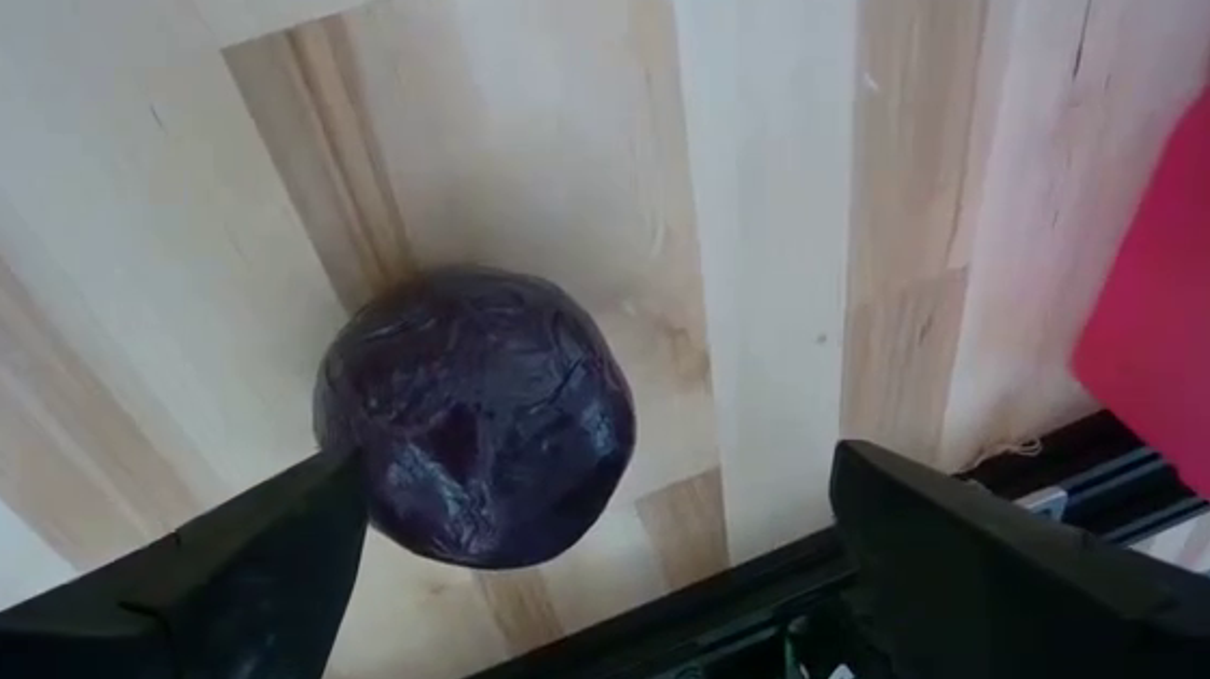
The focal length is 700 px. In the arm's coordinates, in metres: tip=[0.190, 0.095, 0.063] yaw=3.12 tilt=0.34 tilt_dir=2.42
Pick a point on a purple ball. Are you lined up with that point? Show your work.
Purple ball: at (475, 412)
Where the gripper would land: (561, 383)
Offset right in the picture ≈ -0.016 m
Offset up in the picture ≈ -0.003 m
Picture right, in the arm's axes = (cos(yaw), sin(yaw)) = (cos(3.12), sin(3.12)) = (-1.000, 0.022)
Picture up, in the arm's axes = (-sin(yaw), cos(yaw)) = (-0.022, -1.000)
Move = offset right · picture right + offset up · picture up = -0.016 · (-1.000, 0.022) + (-0.003) · (-0.022, -1.000) = (0.016, 0.003) m
Goal = tip + move = (0.190, 0.095) + (0.016, 0.003) = (0.206, 0.098) m
Length of the move = √(0.016² + 0.003²) = 0.016 m
Lined up (within 0.02 m)? 0.016 < 0.02, so yes
